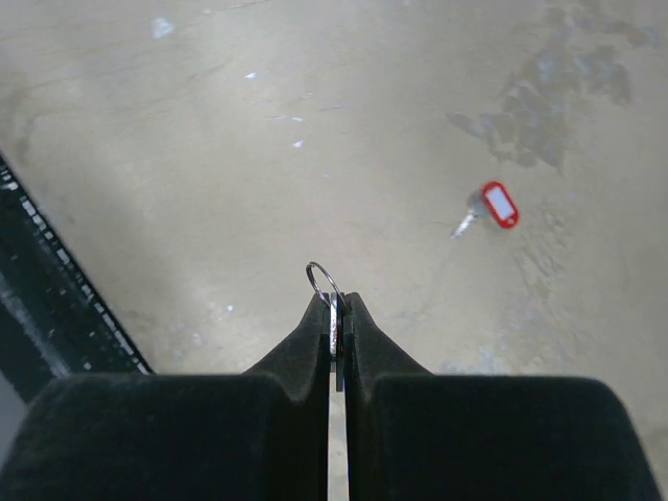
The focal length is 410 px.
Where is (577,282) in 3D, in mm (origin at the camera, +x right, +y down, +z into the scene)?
(236, 26, 404)

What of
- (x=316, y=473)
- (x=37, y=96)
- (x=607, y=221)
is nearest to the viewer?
(x=316, y=473)

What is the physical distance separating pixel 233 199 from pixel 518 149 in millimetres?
269

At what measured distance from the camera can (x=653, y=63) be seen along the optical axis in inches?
14.85

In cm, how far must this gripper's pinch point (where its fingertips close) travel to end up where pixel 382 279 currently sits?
24.7

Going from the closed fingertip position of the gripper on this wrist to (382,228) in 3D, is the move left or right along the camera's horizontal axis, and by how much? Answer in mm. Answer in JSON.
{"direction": "right", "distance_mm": 40}

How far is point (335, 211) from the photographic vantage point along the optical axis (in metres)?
0.382

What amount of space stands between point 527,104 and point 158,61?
1.098 feet

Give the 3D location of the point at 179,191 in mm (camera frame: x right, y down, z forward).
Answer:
(-147, -59, 371)

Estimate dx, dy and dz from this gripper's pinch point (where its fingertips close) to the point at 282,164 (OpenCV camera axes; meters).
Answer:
(-0.052, -0.099, 0.223)

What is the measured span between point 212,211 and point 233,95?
4.12 inches

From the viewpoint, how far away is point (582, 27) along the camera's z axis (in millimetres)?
369

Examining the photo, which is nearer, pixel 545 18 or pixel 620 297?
pixel 545 18

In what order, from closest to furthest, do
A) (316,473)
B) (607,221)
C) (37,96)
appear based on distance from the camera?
(316,473)
(37,96)
(607,221)

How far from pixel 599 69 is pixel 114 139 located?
44.7 cm

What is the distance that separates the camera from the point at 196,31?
35.3 centimetres

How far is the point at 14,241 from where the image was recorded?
368 mm

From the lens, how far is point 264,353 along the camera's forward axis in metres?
0.398

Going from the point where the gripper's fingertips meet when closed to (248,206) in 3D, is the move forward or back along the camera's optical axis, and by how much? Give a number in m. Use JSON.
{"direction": "forward", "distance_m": 0.227}

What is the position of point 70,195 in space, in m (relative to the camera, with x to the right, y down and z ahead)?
(-0.245, -0.055, 0.367)

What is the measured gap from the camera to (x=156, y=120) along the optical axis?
0.361 m

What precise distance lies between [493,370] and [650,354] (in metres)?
0.168

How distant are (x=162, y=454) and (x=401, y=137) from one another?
372mm

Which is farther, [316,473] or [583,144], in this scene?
[583,144]

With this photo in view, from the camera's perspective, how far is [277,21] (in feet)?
1.164

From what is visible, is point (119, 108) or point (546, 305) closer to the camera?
point (119, 108)

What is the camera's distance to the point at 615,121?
38.3 centimetres
